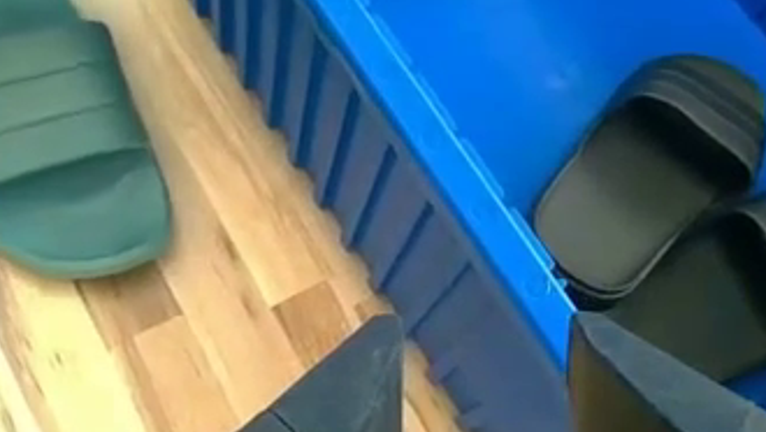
Suppose someone pokes the black slide located at (667, 159) so it slides left in the picture; does it go away from the centre or toward the centre of the frame? toward the centre
To check whether a tray fits between them, you run a ruler from the black slide located at (667, 159) toward the sage green slide located at (22, 84). Which way in the picture does it point, left or right? left
If you rotated this photo by 180 degrees, would the sage green slide located at (22, 84) be the lower of the two, compared with the black slide located at (667, 159)? yes
If this photo were printed as a transparency, would the sage green slide located at (22, 84) appear on the right or left when viewed face-down? right
